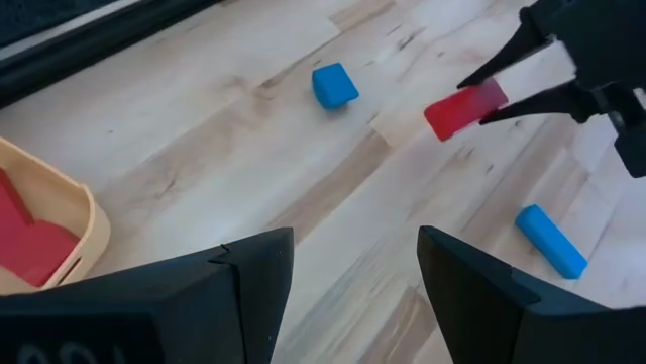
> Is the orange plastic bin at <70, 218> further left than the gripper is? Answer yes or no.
yes
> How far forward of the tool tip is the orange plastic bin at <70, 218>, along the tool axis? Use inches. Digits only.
4.4
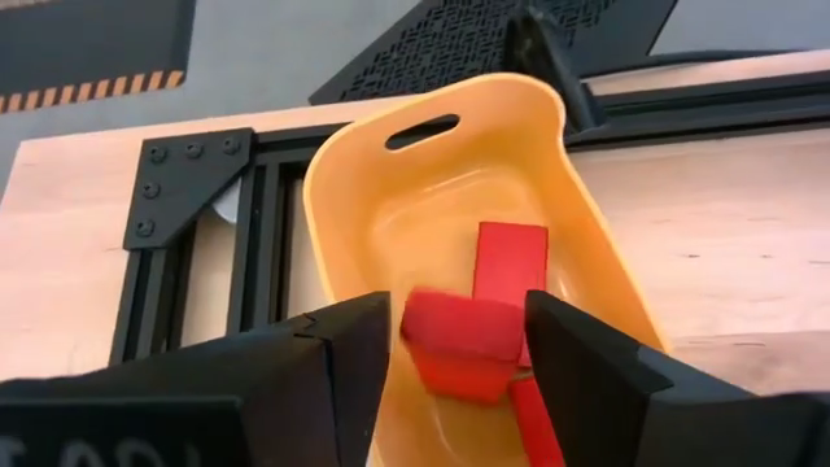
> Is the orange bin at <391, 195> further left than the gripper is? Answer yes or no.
yes
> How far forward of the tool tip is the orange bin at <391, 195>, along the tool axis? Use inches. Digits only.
4.0
